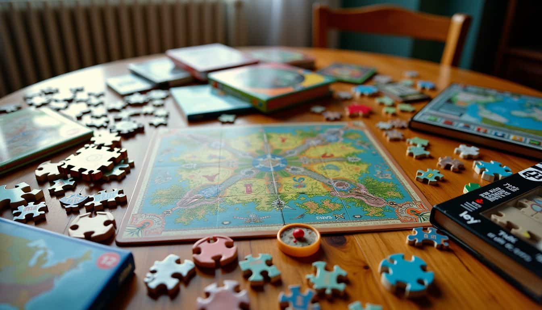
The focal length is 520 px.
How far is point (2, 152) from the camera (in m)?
0.859
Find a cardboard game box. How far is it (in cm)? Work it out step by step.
Pixel: (272, 85)
Opposite edges: (209, 82), (329, 87)
Size in the image = √((329 − 209)² + (87 − 82)²) = 120 px
True size ≈ 25.4 cm
Depth = focal length × true size / size in the image = 520 × 25.4 / 120 = 110.1 cm
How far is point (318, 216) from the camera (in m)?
0.738
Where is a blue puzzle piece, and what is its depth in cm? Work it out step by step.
Pixel: (405, 275)
Opposite edges: (379, 266), (432, 283)
Size in the image = √((432 − 379)² + (283 − 266)²) = 56 px
True size ≈ 6.9 cm
Depth = focal length × true size / size in the image = 520 × 6.9 / 56 = 64.1 cm
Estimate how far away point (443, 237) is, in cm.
69.6
